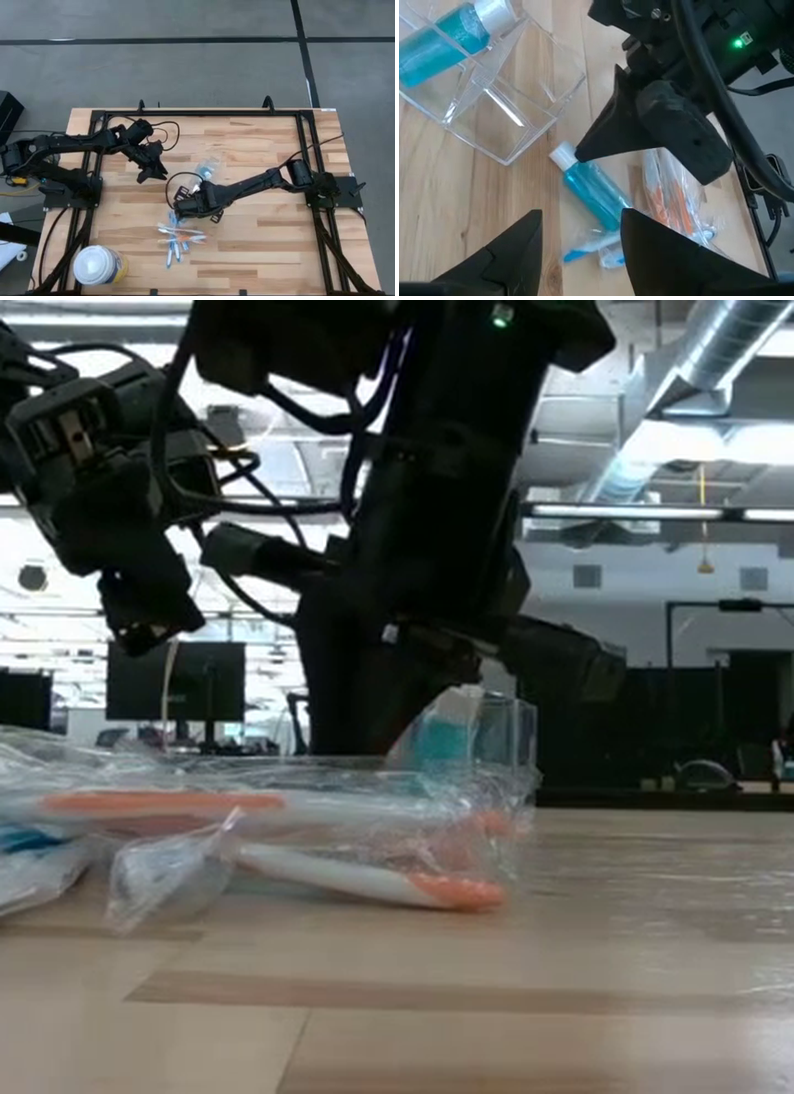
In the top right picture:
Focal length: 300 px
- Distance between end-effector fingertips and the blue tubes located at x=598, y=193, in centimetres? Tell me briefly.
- Measured from the fingertips, the blue tubes located at x=598, y=193 is 16.1 centimetres away.
